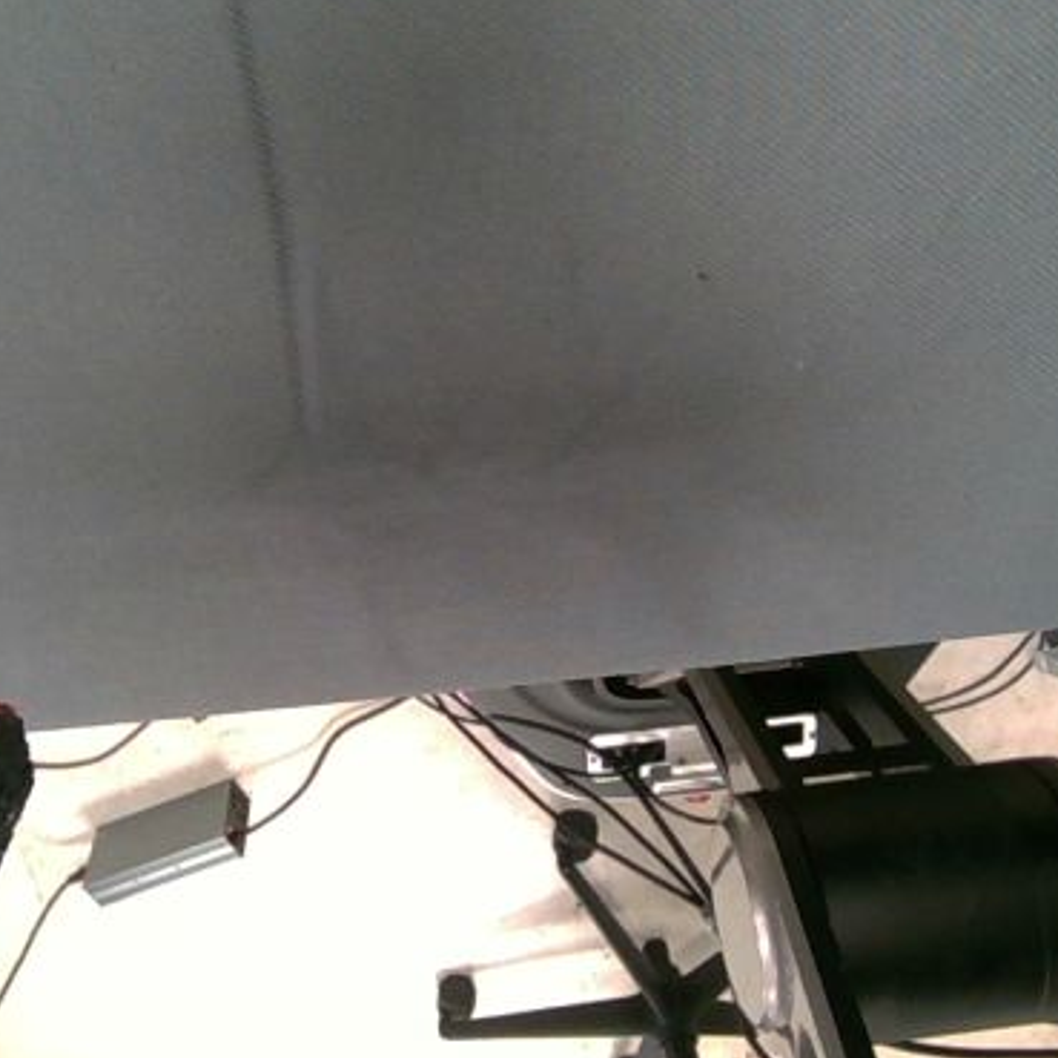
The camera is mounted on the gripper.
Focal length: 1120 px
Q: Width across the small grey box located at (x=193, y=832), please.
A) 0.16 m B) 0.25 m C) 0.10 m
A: C
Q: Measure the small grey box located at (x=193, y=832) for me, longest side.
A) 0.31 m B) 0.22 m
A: B
